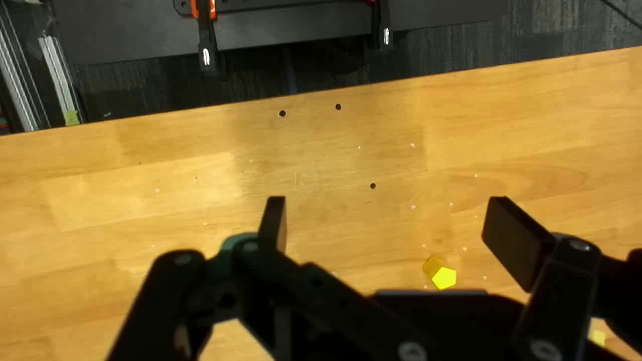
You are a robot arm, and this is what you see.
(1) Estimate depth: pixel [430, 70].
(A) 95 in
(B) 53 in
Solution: (B)
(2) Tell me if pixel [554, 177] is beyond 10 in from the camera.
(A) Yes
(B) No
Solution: (A)
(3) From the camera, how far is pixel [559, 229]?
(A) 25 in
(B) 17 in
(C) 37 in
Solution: (A)
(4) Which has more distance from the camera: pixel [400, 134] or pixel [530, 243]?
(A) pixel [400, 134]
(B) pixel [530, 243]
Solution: (A)
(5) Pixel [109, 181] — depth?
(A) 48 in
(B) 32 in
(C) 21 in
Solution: (C)
